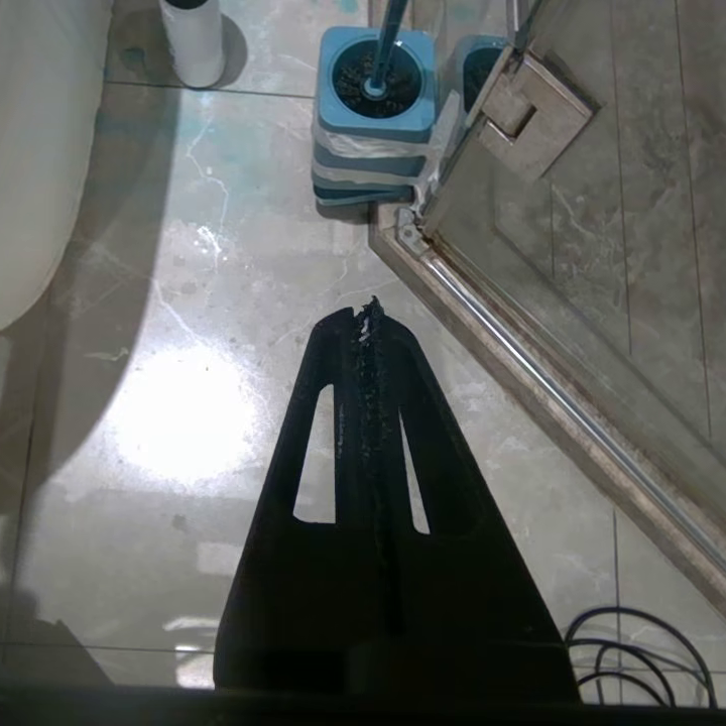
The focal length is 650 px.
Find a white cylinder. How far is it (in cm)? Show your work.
Pixel: (194, 39)
Edge pixels: (169, 45), (223, 40)
Span in the image = sqrt((223 - 169)^2 + (45 - 40)^2) = 54 px
Real span: about 5.7 cm
Depth = focal length * real span / span in the image = 650 * 5.7 / 54 = 68.6 cm
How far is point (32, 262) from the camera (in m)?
0.61
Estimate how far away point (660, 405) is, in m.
0.55
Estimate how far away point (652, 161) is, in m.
0.40
